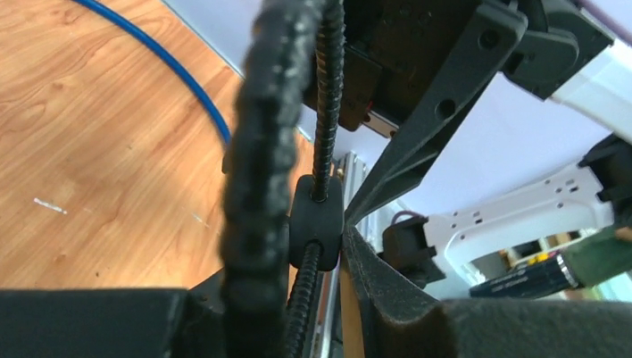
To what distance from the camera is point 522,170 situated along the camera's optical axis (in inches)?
29.98

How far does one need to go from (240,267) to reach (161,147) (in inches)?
17.11

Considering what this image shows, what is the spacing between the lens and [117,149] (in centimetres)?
40.2

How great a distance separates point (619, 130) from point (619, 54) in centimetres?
8.5

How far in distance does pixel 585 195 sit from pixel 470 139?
35.2cm

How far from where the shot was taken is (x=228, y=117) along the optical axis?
56.6 cm

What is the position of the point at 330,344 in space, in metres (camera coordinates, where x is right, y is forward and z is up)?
(0.019, 0.490, -0.211)

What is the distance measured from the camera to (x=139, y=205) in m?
0.39

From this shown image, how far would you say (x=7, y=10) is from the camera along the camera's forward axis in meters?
0.39

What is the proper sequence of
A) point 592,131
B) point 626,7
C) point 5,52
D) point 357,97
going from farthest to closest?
point 592,131 → point 626,7 → point 5,52 → point 357,97

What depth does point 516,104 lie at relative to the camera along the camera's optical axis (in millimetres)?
689

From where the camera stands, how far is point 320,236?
0.13 meters

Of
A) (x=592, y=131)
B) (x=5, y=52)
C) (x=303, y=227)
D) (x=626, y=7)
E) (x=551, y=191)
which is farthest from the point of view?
(x=592, y=131)

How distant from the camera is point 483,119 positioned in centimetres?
71.6

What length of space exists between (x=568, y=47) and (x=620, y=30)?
0.48 meters

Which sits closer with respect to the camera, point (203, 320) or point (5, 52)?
point (203, 320)

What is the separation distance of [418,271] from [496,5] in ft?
1.25

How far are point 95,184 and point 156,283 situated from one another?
0.364 feet

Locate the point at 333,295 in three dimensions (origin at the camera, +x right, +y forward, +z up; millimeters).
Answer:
(24, 536, -162)

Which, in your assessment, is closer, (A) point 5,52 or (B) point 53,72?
(A) point 5,52

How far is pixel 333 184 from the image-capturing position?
0.447 feet

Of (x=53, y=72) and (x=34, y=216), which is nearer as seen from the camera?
(x=34, y=216)

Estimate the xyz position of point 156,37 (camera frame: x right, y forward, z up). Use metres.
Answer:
(-0.222, 0.535, 0.196)
